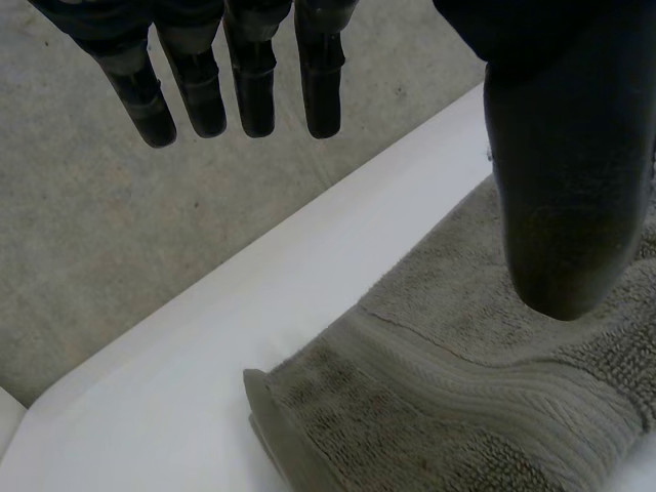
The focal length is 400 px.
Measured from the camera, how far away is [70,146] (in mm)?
543

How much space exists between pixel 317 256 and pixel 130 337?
1.021ft

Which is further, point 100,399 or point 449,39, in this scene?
point 449,39

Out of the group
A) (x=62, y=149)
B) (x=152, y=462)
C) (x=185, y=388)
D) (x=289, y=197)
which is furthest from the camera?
(x=289, y=197)

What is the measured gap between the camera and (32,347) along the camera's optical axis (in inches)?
22.17

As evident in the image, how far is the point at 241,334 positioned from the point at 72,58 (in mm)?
440

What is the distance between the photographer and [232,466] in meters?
0.263

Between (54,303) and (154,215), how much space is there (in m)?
0.184

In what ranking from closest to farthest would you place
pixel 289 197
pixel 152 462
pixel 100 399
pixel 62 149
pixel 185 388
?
pixel 152 462 → pixel 185 388 → pixel 100 399 → pixel 62 149 → pixel 289 197

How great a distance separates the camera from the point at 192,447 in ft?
0.983

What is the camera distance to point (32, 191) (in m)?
0.534

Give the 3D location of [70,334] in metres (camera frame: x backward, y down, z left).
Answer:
(-0.579, 0.124, 0.376)

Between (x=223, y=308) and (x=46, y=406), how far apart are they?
0.272 meters

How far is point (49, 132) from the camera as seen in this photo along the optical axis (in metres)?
0.531

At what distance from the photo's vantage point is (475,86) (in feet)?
2.656

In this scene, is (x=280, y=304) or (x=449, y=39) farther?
(x=449, y=39)

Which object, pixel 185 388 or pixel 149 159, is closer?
pixel 185 388

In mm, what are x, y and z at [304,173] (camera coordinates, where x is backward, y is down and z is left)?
(-689, -129, 41)

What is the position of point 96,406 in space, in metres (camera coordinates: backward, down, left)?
(-0.439, 0.173, 0.255)

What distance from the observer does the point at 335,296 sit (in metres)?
0.374

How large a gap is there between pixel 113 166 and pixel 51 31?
0.180 metres

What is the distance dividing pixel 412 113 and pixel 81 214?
0.581 m

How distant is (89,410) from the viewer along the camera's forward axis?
43.8cm
